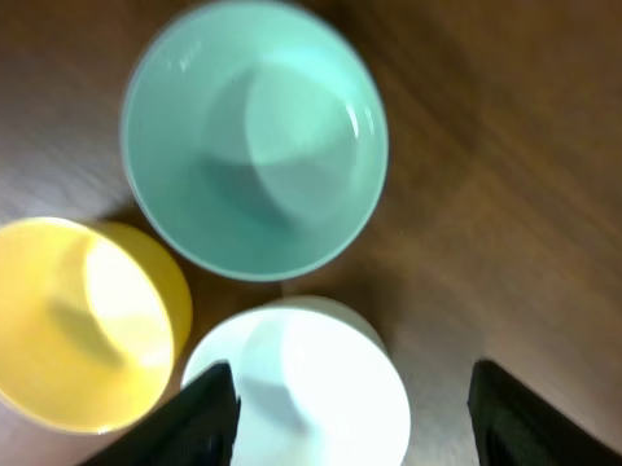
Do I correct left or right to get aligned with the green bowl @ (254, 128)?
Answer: The side of the gripper that the green bowl @ (254, 128) is on is the left.
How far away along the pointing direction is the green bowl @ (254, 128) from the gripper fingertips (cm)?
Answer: Measured along the approach axis, the fingertips are short of the green bowl @ (254, 128) by 16 cm.
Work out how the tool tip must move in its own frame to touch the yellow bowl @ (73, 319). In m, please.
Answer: The fingertips will meet the yellow bowl @ (73, 319) after a gripper-frame move of 0.18 m to the left, 0.09 m down and 0.14 m forward.
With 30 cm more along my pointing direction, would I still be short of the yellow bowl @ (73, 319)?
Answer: no
